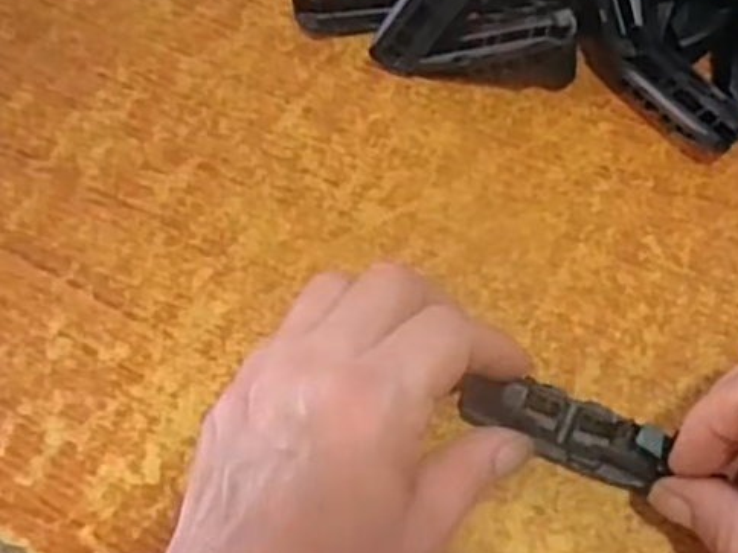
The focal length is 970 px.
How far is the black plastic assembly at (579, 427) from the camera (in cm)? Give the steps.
Edge pixels: (460, 386), (669, 471)
Actual size ≈ 7.7 cm
Apparent size = √((669 − 460)² + (471 − 386)²) = 226 px
Depth = focal length × actual size / apparent size = 970 × 7.7 / 226 = 33.0 cm
